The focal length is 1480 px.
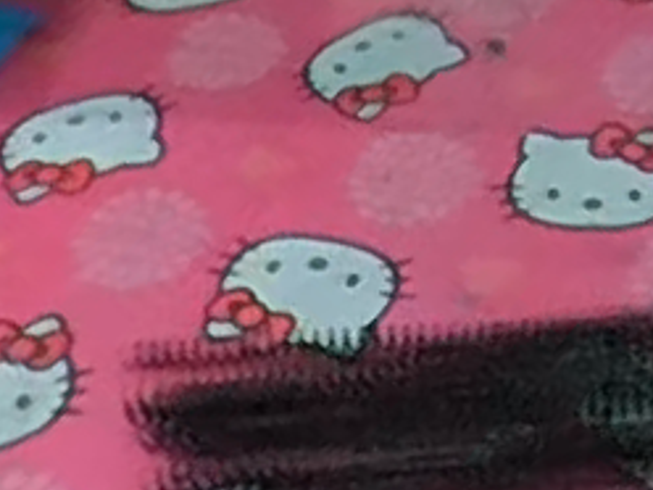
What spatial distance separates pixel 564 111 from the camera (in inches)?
28.55

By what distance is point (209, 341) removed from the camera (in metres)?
0.645

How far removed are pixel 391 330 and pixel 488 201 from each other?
9.7 cm

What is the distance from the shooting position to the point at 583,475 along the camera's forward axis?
0.560 m

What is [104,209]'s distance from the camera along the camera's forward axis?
720mm

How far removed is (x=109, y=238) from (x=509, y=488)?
23.9cm

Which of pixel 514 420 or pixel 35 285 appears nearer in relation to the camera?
pixel 514 420

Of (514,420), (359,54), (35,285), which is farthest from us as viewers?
(359,54)

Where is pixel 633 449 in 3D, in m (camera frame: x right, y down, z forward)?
(0.119, 0.079, 0.565)

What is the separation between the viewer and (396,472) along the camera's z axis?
0.575 metres

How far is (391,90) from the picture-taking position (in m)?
0.761

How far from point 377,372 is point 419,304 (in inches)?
1.82

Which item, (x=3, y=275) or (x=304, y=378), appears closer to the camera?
(x=304, y=378)

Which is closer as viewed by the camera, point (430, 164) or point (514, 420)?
point (514, 420)

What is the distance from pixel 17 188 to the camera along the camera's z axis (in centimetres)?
73.9

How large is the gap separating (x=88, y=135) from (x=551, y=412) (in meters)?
0.298

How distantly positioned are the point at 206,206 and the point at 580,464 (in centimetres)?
23.9

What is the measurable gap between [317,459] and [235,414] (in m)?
0.041

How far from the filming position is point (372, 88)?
765 millimetres

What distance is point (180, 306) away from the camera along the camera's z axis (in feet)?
2.168

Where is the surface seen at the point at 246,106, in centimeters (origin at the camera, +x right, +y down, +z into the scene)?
(-4.0, -7.1, 77.0)

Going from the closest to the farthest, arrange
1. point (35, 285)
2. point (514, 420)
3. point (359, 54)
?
point (514, 420)
point (35, 285)
point (359, 54)

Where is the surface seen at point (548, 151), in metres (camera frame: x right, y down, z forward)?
(0.107, -0.045, 0.708)
